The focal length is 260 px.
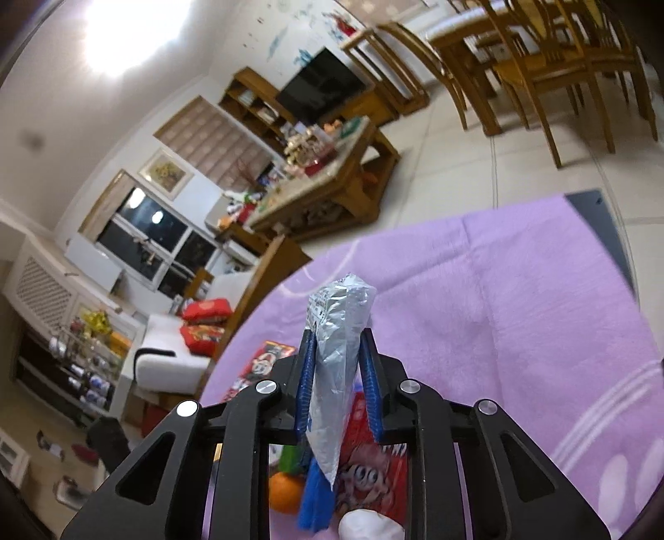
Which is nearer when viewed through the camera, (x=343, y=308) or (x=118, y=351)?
(x=343, y=308)

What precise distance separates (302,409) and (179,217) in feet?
12.378

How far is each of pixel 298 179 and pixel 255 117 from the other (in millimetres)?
2481

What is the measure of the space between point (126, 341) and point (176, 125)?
3.319 m

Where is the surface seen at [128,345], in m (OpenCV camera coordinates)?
(-1.378, 0.448, 1.282)

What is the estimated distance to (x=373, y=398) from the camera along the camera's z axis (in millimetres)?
73

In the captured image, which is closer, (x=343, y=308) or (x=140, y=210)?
(x=343, y=308)

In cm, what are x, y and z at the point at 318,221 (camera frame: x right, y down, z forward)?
(-12.3, -47.2, 210.5)

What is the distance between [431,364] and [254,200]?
10.809 feet

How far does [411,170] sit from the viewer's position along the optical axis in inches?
69.51

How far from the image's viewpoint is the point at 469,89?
43.42 inches

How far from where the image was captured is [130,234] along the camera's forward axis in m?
2.628

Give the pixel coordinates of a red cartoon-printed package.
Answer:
(373, 477)

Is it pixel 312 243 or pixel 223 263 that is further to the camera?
pixel 223 263

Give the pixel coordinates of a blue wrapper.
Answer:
[317, 499]

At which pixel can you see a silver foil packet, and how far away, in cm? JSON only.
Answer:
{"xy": [335, 357], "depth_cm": 10.5}

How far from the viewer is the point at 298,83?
264.7cm

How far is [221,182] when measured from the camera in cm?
339.4

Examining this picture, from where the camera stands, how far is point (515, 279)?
0.167 m

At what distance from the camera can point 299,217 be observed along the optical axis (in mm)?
2261

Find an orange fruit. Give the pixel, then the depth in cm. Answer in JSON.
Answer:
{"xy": [286, 492], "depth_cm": 14.4}
